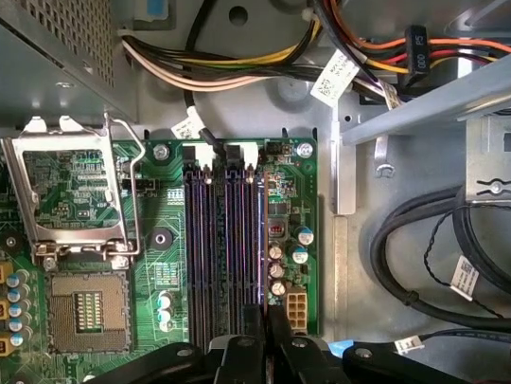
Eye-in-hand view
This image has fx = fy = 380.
Width-wise, the open processor socket comes in at 4.0 cm.
Along the camera's viewing axis, the open processor socket is 19.0 cm out.
Measured point to point, the open processor socket at (82,312) and the white connector at (296,310) are 10.9 cm apart.
